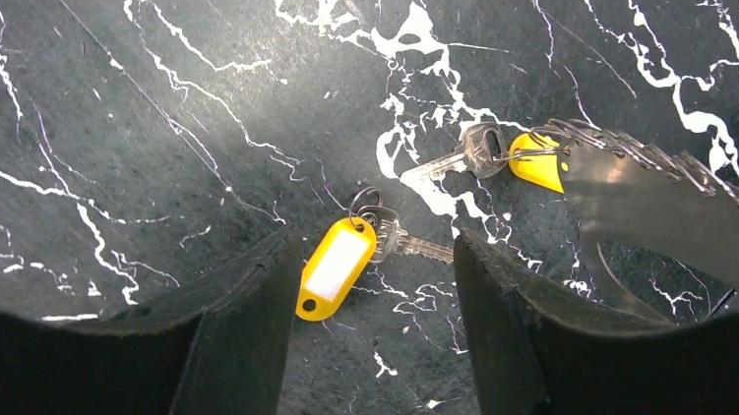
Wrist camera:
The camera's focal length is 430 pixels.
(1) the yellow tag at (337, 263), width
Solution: about 2.1 cm
